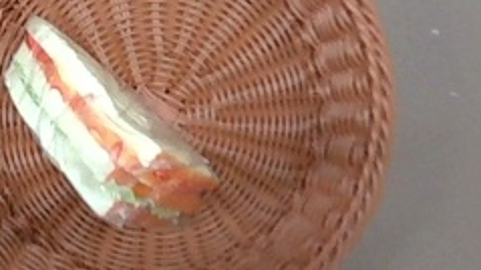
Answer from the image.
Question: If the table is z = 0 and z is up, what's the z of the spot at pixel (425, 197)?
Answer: It's 0.0 centimeters up.

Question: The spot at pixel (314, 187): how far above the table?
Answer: It's 2.1 centimeters up.

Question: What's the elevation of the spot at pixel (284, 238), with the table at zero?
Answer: Its height is 2.1 centimeters.

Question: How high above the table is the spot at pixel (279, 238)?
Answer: It's 1.8 centimeters up.

